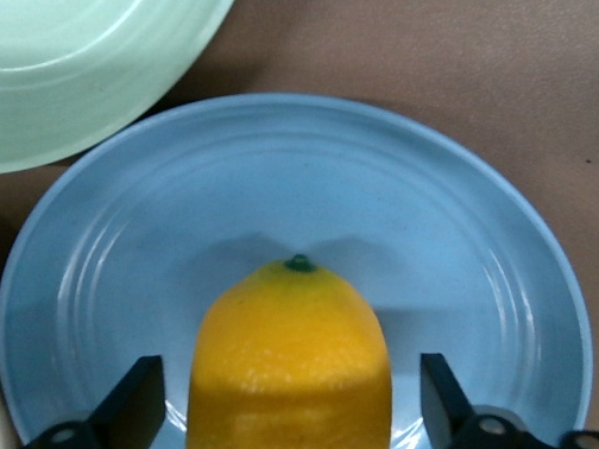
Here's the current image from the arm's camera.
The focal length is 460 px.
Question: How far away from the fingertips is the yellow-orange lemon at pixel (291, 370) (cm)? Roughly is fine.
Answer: 6

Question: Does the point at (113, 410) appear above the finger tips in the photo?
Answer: no

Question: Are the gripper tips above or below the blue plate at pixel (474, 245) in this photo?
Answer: below

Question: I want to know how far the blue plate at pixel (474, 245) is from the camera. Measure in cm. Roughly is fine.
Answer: 14

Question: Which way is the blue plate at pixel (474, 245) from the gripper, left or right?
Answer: right

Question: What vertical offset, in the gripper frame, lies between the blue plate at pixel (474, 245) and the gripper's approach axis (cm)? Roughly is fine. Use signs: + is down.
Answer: -5

